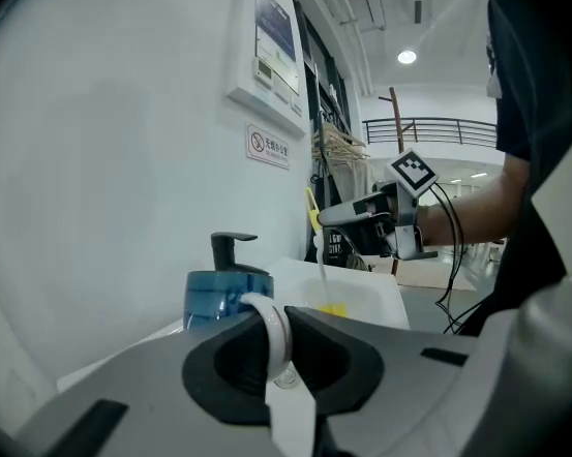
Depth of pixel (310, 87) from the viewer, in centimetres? That's 150.9 cm.
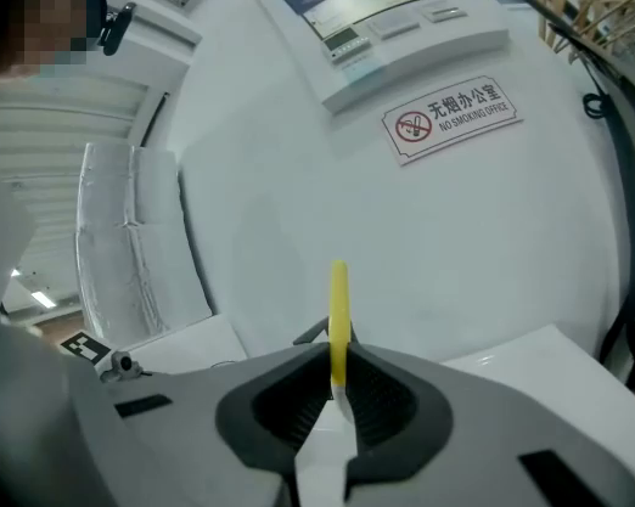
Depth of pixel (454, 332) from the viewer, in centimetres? That's 25.7 cm.
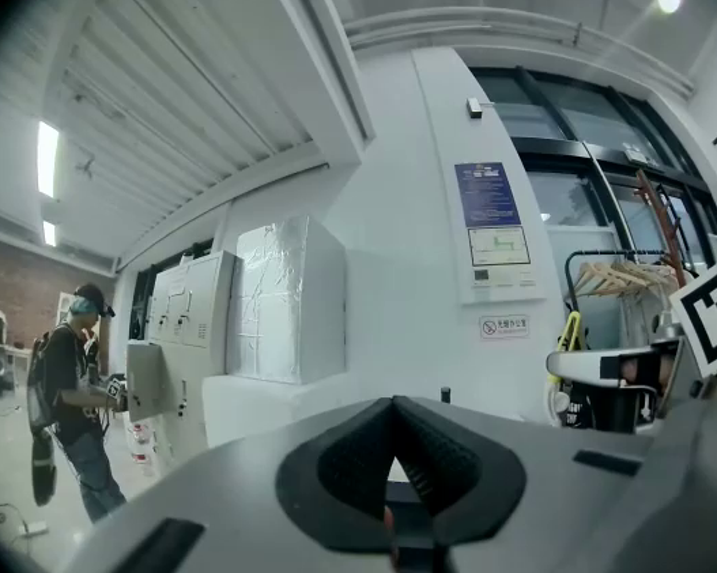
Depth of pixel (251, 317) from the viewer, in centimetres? That's 83.6 cm.
